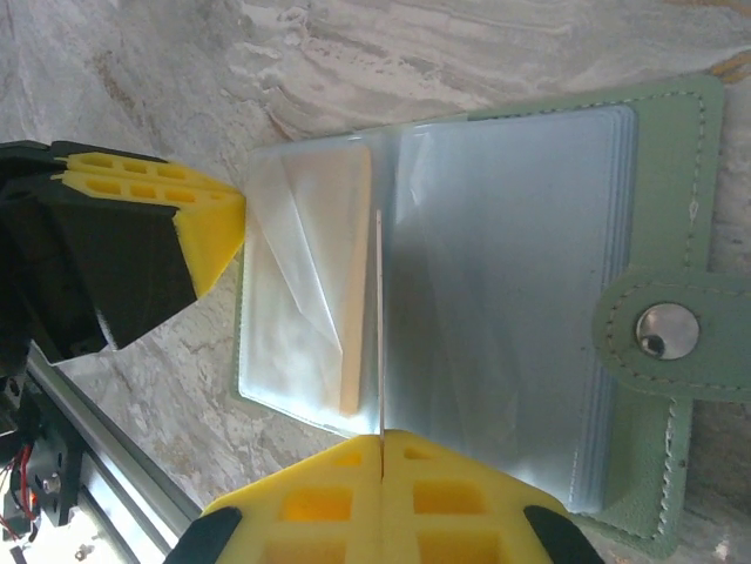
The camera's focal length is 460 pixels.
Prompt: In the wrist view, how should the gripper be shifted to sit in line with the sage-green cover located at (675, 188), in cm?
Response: right 6.6, up 4.7

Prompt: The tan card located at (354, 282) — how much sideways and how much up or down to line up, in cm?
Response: left 0.8, up 0.9

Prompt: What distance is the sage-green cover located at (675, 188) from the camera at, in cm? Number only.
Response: 10.2

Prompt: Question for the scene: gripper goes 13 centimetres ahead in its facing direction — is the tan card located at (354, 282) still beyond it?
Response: Nope

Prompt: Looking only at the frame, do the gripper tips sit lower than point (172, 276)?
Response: Yep

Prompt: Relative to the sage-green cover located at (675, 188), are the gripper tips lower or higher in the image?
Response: Lower

